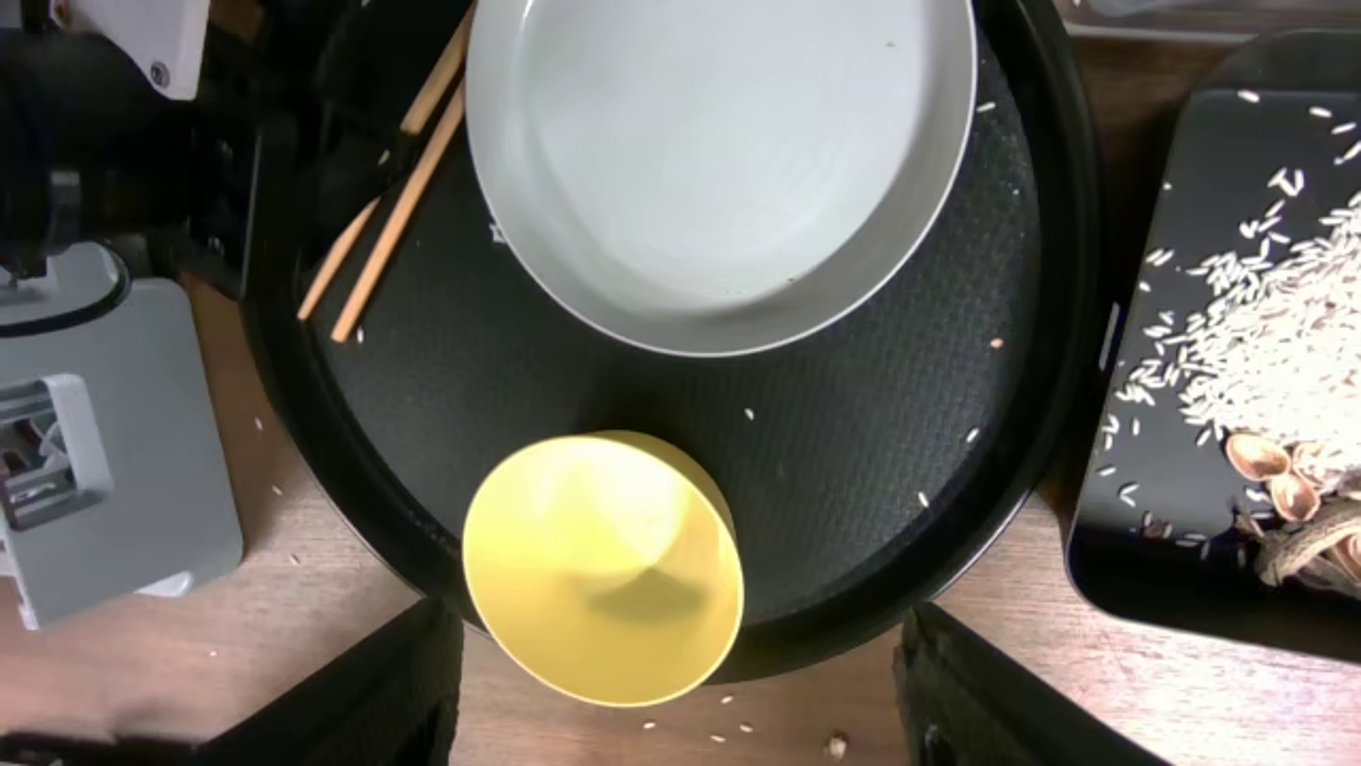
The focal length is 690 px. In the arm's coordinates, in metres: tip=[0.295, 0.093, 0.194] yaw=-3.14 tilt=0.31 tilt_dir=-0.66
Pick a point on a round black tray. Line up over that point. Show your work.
Round black tray: pixel (824, 424)
Spot straight below the gripper: (797, 355)
Offset right in the image ≈ 0.012 m
Offset up in the image ≈ -0.029 m
Image right, in the arm's axes = (cos(yaw), sin(yaw)) = (cos(-3.14), sin(-3.14)) = (-1.000, -0.002)
Image up, in the arm's axes = (-sin(yaw), cos(yaw)) = (0.002, -1.000)
Move = offset right × image right + offset up × image up = 0.012 × (-1.000, -0.002) + (-0.029) × (0.002, -1.000) = (-0.012, 0.029) m
Goal = tip + move = (0.295, 0.093) + (-0.012, 0.029) = (0.283, 0.122) m
Distance to move = √((-0.012)² + 0.029²) = 0.031 m
Lined up before the move (within 0.02 m)? 0.031 ≥ 0.02, so no
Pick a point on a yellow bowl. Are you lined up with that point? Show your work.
Yellow bowl: pixel (602, 571)
Spot straight below the gripper: (797, 355)
Offset right in the image ≈ -0.084 m
Offset up in the image ≈ -0.108 m
Image right, in the arm's axes = (cos(yaw), sin(yaw)) = (cos(-3.14), sin(-3.14)) = (-1.000, -0.002)
Image up, in the arm's axes = (-sin(yaw), cos(yaw)) = (0.002, -1.000)
Move = offset right × image right + offset up × image up = -0.084 × (-1.000, -0.002) + (-0.108) × (0.002, -1.000) = (0.084, 0.108) m
Goal = tip + move = (0.295, 0.093) + (0.084, 0.108) = (0.379, 0.201) m
Distance to move = √(0.084² + 0.108²) = 0.137 m
Lined up (within 0.02 m)? 0.137 ≥ 0.02, so no
